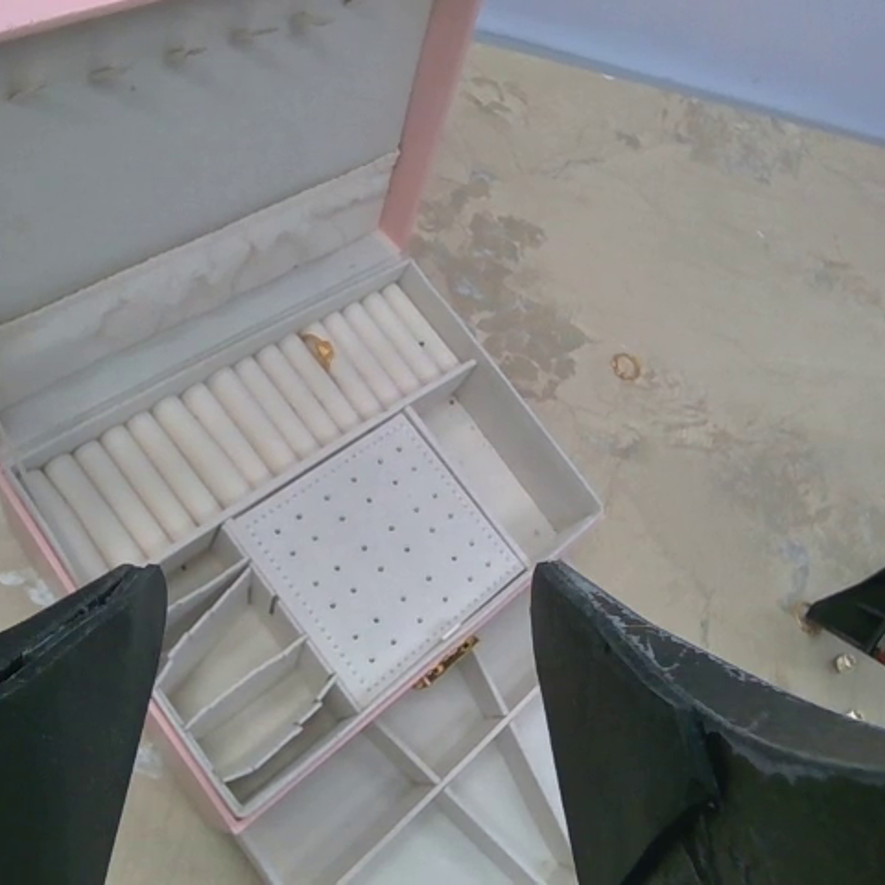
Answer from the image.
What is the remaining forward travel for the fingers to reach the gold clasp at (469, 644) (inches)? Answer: Approx. 3.6 inches
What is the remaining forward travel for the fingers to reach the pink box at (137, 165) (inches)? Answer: Approx. 6.9 inches
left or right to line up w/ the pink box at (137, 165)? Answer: Left
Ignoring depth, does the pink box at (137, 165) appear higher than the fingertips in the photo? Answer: Yes
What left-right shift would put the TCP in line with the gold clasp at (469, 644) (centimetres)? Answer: Right 4.5 centimetres
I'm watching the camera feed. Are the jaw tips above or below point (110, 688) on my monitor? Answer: Above
